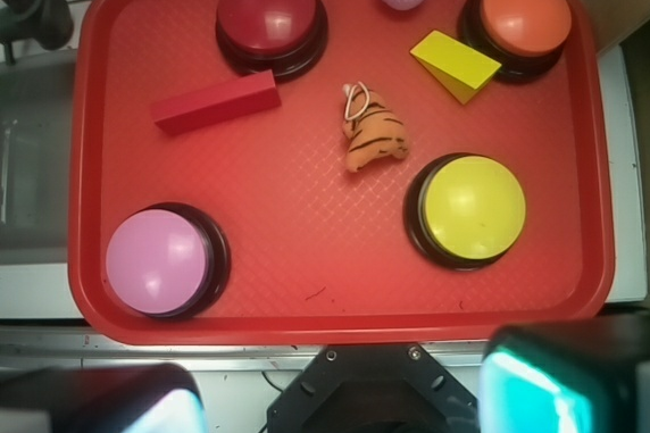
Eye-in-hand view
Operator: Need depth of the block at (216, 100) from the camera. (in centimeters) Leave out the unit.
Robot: 26.7
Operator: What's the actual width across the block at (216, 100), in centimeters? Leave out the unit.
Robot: 2.7
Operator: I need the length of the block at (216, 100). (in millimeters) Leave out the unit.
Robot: 92
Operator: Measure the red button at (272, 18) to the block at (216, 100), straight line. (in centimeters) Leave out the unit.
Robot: 7.1
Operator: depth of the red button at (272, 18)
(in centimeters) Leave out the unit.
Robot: 26.2
